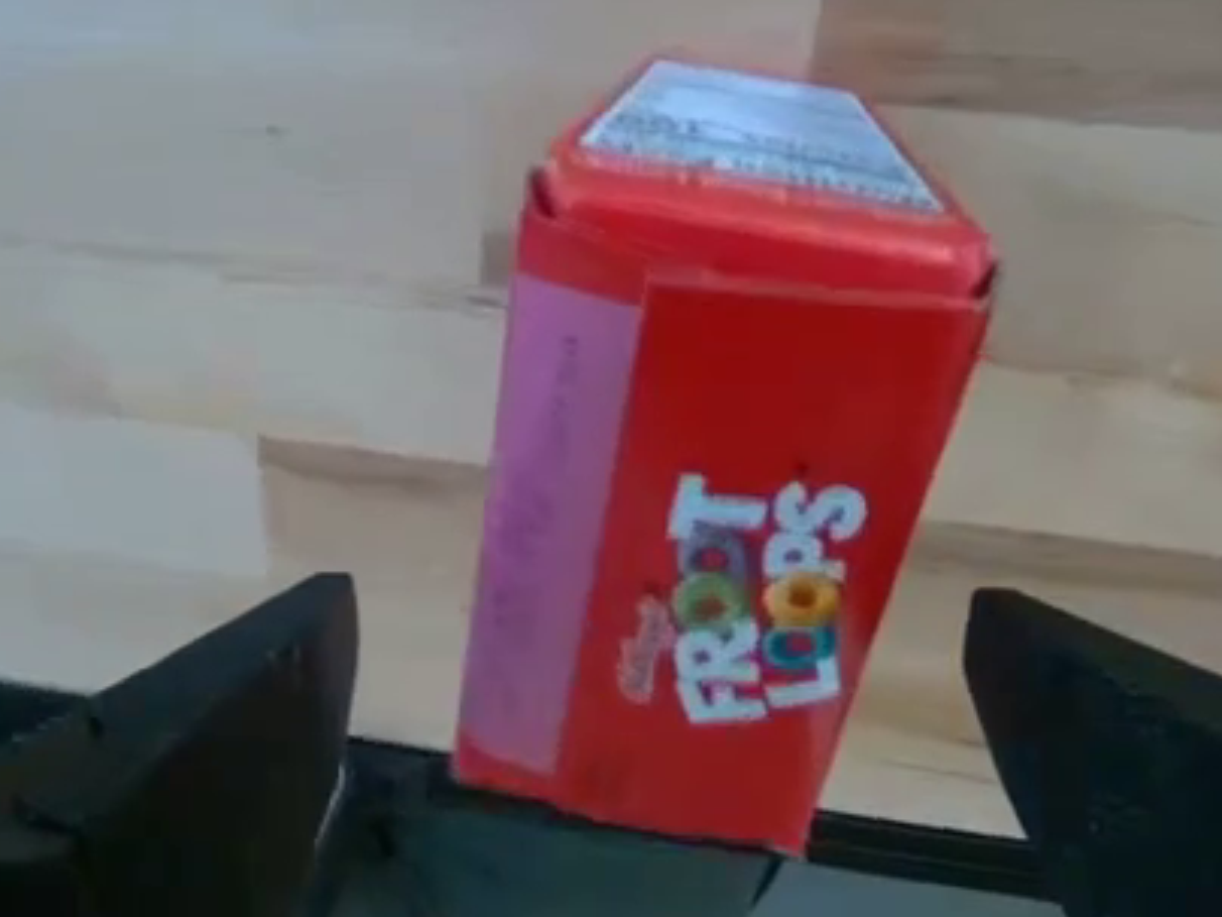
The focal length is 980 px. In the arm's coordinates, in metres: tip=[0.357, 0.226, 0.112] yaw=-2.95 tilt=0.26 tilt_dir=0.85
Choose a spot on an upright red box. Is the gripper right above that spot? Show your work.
Upright red box: at (724, 494)
Spot straight below the gripper: (669, 627)
Gap right in the image ≈ 0.005 m
Gap up in the image ≈ 0.021 m
Image right, in the arm's axes = (cos(yaw), sin(yaw)) = (cos(-2.95), sin(-2.95)) = (-0.982, -0.190)
Image up, in the arm's axes = (-sin(yaw), cos(yaw)) = (0.190, -0.982)
Move = gap right × image right + gap up × image up = 0.005 × (-0.982, -0.190) + 0.021 × (0.190, -0.982) = (-0.001, -0.022) m
Goal = tip + move = (0.357, 0.226) + (-0.001, -0.022) = (0.356, 0.204) m
Distance to move = √((-0.001)² + (-0.022)²) = 0.022 m
Lined up (within 0.02 m)? 0.022 ≥ 0.02, so no
